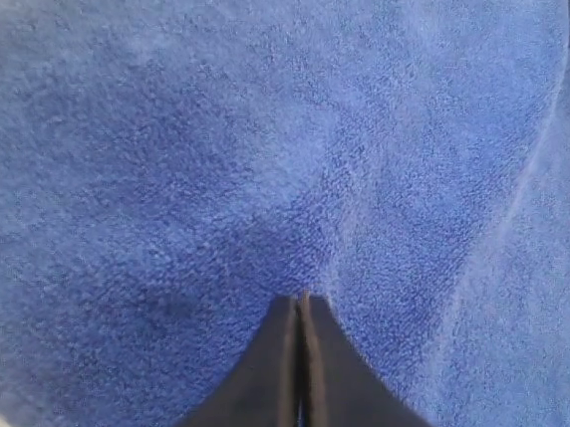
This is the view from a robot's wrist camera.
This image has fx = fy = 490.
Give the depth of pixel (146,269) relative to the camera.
About 4.6 inches.
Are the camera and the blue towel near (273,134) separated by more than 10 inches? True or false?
False.
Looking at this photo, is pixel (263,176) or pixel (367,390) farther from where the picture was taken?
Pixel (263,176).
